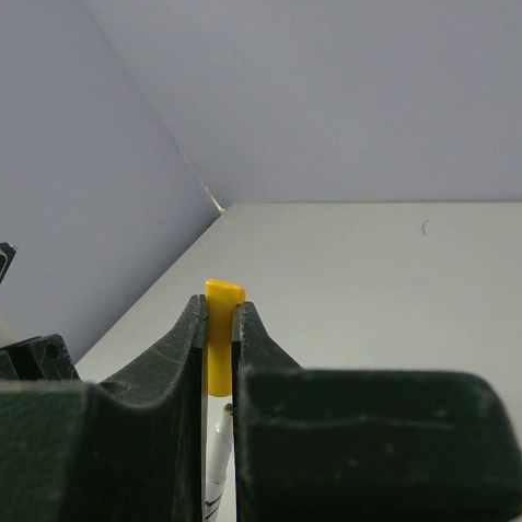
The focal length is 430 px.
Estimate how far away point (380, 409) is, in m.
0.032
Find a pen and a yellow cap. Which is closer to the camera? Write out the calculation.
Pen: at (216, 484), depth ≈ 16.8 cm
Yellow cap: at (225, 297), depth ≈ 14.5 cm
Compare the depths: 14.5 < 16.8
Closer to the camera: yellow cap
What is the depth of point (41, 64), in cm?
75.7
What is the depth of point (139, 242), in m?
0.915
